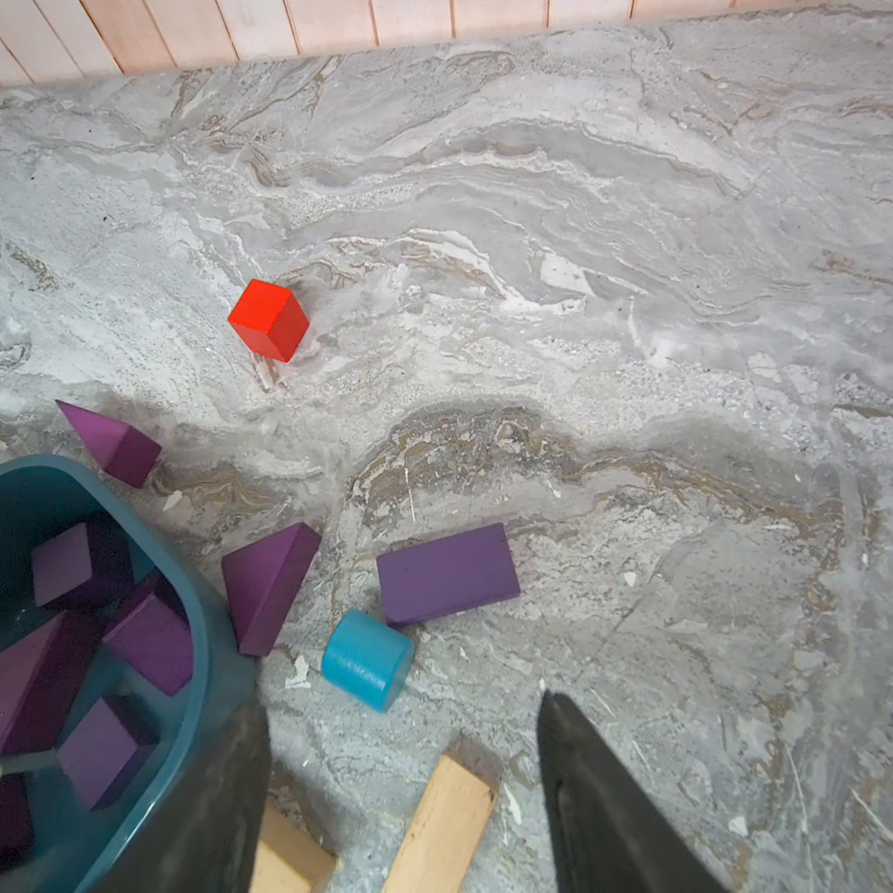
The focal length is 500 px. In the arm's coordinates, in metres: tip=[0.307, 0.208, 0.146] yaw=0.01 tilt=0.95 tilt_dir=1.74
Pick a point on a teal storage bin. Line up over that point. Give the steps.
Teal storage bin: at (203, 603)
Going straight down, the gripper lands at: (477, 718)
Gap right in the picture ≈ -0.098 m
Gap up in the picture ≈ 0.036 m
Picture right, in the arm's axes = (cos(yaw), sin(yaw)) = (cos(0.01), sin(0.01)) = (1.000, 0.010)
Picture up, in the arm's axes = (-sin(yaw), cos(yaw)) = (-0.010, 1.000)
Move = gap right × picture right + gap up × picture up = -0.098 × (1.000, 0.010) + 0.036 × (-0.010, 1.000) = (-0.098, 0.035) m
New position = tip + move = (0.307, 0.208) + (-0.098, 0.035) = (0.209, 0.243) m
Length of the move = √((-0.098)² + 0.035²) = 0.104 m
Lined up before moving (within 0.02 m)? 0.104 ≥ 0.02, so no
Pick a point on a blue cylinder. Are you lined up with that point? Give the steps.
Blue cylinder: at (369, 656)
Going straight down, the gripper lands at: (477, 718)
Gap right in the picture ≈ -0.041 m
Gap up in the picture ≈ 0.020 m
Picture right, in the arm's axes = (cos(yaw), sin(yaw)) = (cos(0.01), sin(0.01)) = (1.000, 0.010)
Picture up, in the arm's axes = (-sin(yaw), cos(yaw)) = (-0.010, 1.000)
Move = gap right × picture right + gap up × picture up = -0.041 × (1.000, 0.010) + 0.020 × (-0.010, 1.000) = (-0.041, 0.020) m
New position = tip + move = (0.307, 0.208) + (-0.041, 0.020) = (0.266, 0.228) m
Length of the move = √((-0.041)² + 0.020²) = 0.046 m
Lined up (within 0.02 m)? 0.046 ≥ 0.02, so no
